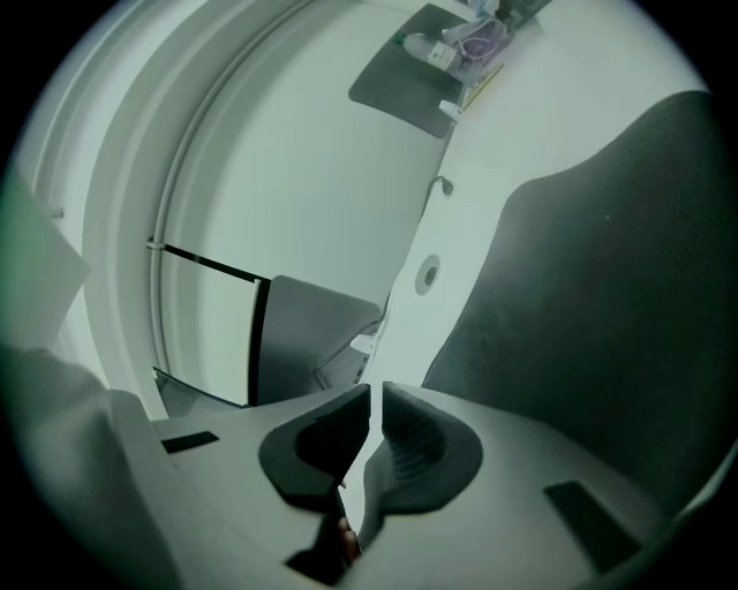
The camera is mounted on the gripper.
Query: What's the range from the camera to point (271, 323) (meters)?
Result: 0.357 meters
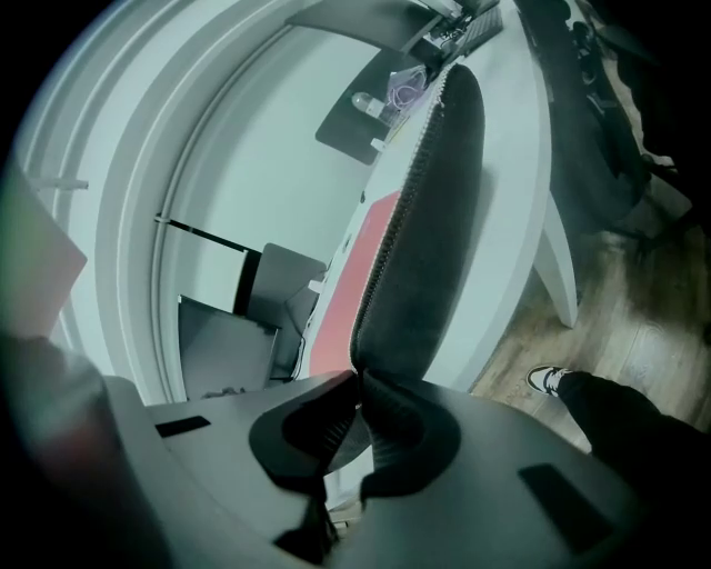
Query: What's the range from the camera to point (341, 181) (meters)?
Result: 0.811 meters
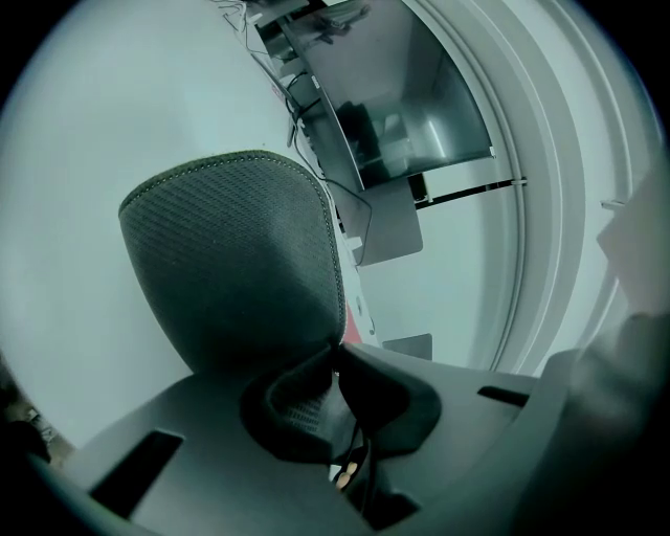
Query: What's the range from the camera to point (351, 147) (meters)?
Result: 0.326 meters
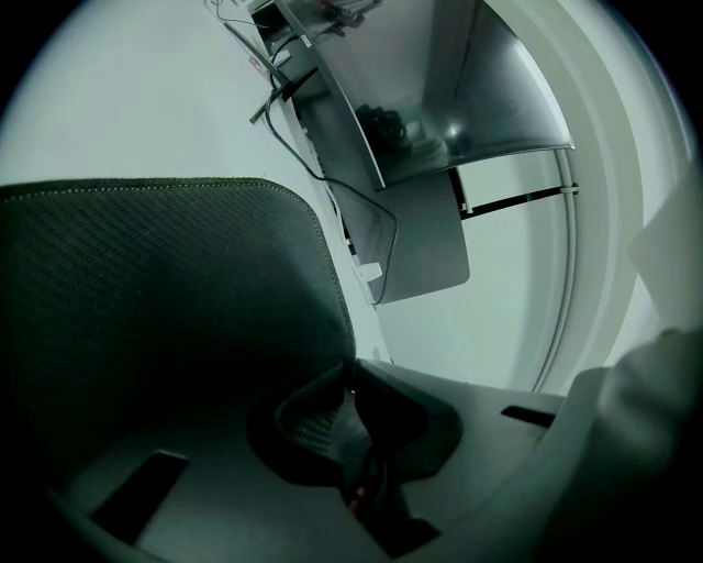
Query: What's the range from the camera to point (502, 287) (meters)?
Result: 0.618 meters
